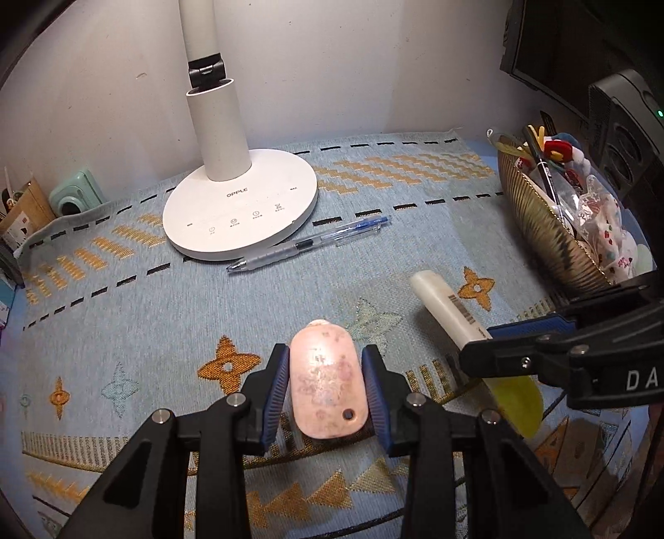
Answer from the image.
Q1. How far is the surface at (155, 407) from where the picture was taken, in centimetres? Round it.
A1. 13 cm

Q2. How far is the surface at (294, 435) from where the picture was taken, in centimetres? Round it.
A2. 13 cm

Q3. How far is the surface at (484, 336) from where the picture was taken, in centimetres? Round it.
A3. 13 cm

Q4. How far is the pink case near (327, 385) from where the picture was taken, in centimetres? Round it.
A4. 11 cm

Q5. How far is the patterned cloth near (373, 257) from where the picture was taken, in centimetres? Round it.
A5. 20 cm

Q6. How far is the surface at (437, 176) from where the picture was taken, in centimetres? Round it.
A6. 27 cm

